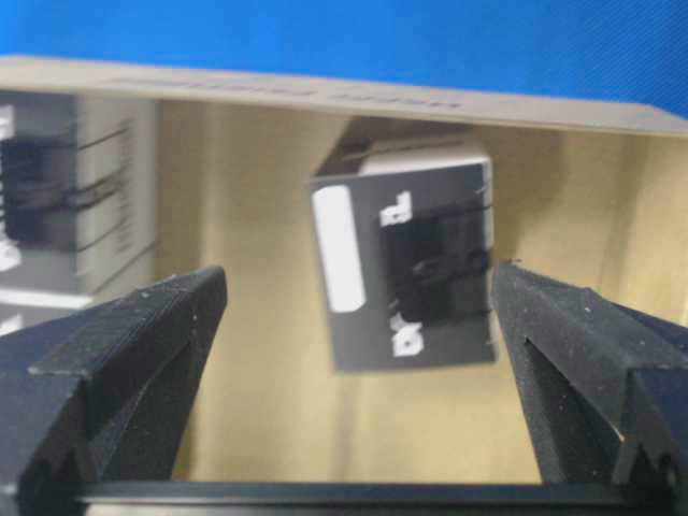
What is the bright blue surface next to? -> The pale edge of the container
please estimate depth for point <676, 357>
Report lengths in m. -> Approximately 0.094 meters.
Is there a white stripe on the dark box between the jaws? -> Yes, along its left side
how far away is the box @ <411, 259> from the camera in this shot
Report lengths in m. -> Approximately 0.190 meters.
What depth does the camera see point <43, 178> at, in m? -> Approximately 0.195 meters.
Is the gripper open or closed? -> The gripper is open.
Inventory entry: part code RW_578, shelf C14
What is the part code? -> RW_578
